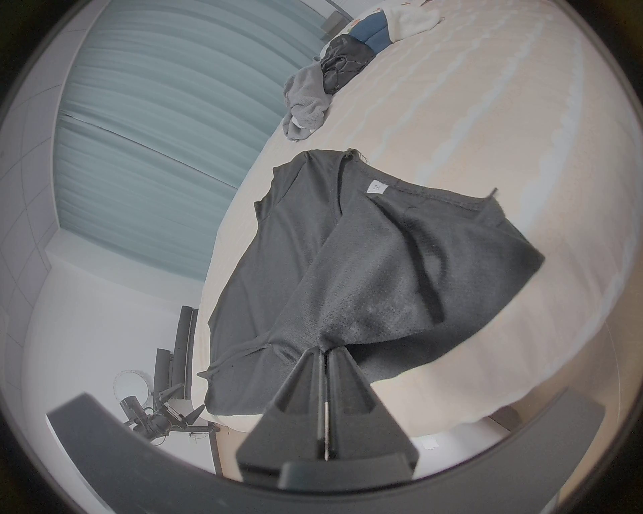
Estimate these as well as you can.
- Let me know the depth of the spot at [199, 182]. Roughly is fine.
- 1393 millimeters
- How far away does the spot at [315, 110] sit from the point where this was shot? Roughly is fine.
- 311 millimeters
- How much farther off is the spot at [191, 156] than the spot at [321, 185]? Roughly is fine.
- 981 millimeters
- What depth would a depth sensor at the camera report for the spot at [200, 156]? Roughly is fine.
- 1242 millimeters
- Estimate the real-world distance between the spot at [191, 156] and the spot at [315, 110]. Roughly is fine.
- 1597 millimeters
- Camera-to-spot at [424, 124] range? Roughly is fine.
- 128 millimeters
- In the actual world, the spot at [392, 158] is how far from the spot at [199, 182]? Roughly is fine.
- 1874 millimeters
- Taking 400 millimeters as the threshold, is the spot at [392, 158] beyond it from the camera?
- no
